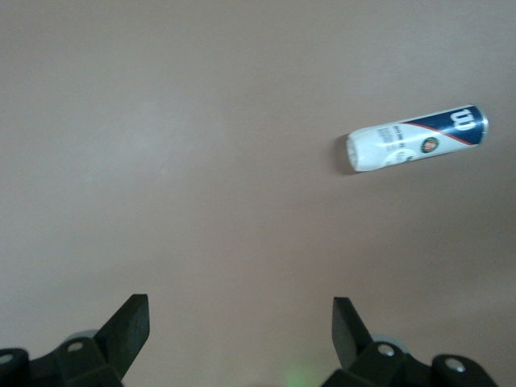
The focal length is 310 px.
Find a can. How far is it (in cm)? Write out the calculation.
Position in the image: (455, 129)
Edges: (413, 117), (422, 157)
Size in the image = √((422 - 413)² + (157 - 117)²) = 41 px
Real size ≈ 6.9 cm
Depth = focal length × real size / size in the image = 310 × 6.9 / 41 = 52.2 cm
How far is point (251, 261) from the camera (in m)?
0.631
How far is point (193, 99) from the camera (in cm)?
57.3
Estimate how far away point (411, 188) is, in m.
0.599
